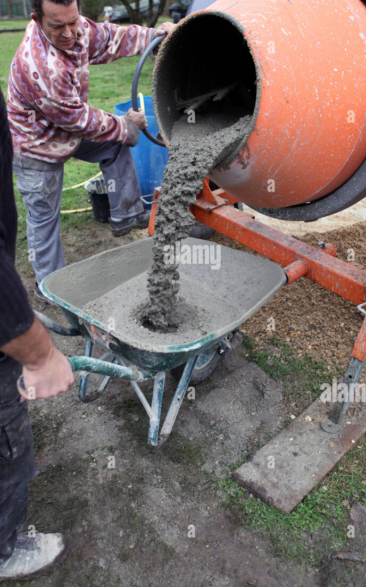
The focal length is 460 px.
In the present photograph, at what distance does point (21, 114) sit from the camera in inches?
110

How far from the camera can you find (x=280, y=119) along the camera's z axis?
174cm

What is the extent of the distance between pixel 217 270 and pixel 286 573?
151 centimetres

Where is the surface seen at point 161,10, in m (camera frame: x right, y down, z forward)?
(-0.61, -8.00, 12.82)

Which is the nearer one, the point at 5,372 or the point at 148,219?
the point at 5,372

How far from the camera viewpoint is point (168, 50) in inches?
79.9

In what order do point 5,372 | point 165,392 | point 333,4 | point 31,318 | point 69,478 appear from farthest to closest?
point 165,392 > point 69,478 > point 333,4 > point 5,372 > point 31,318

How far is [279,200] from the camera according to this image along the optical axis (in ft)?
7.22

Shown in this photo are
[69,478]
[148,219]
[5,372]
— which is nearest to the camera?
[5,372]

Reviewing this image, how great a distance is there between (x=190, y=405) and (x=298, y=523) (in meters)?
0.83

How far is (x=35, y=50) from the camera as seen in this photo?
2.57 m

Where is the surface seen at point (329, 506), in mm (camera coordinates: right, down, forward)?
(662, 960, 2102)

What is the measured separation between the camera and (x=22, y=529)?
2.05 m

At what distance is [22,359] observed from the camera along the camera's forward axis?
1.32 metres

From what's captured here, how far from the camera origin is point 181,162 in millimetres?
2002

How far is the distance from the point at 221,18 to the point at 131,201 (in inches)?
81.3

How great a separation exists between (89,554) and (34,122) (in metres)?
2.35

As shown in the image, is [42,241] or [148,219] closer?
[42,241]

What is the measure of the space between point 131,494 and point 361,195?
176 cm

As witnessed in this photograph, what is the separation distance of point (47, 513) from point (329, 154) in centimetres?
201

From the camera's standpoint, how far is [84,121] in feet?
9.25

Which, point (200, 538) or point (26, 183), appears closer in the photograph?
point (200, 538)

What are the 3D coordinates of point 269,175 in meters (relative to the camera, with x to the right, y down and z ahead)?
(0.37, -0.51, 1.96)
